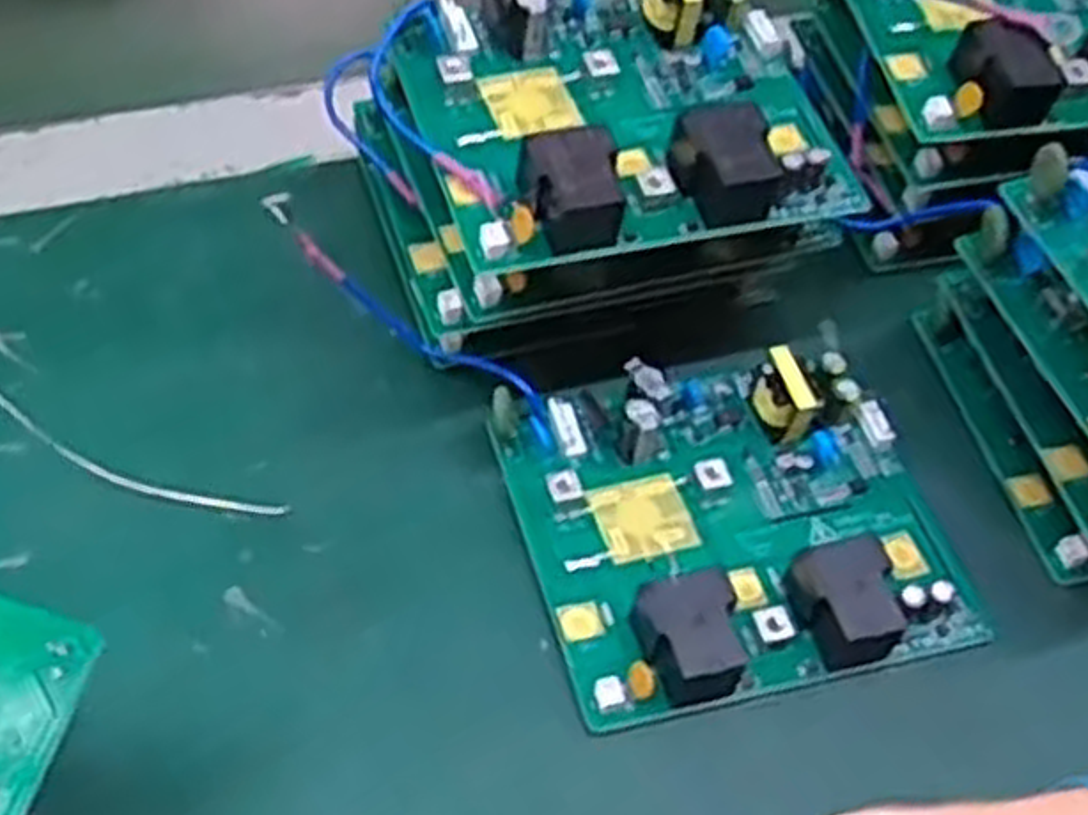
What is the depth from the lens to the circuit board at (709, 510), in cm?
41.1
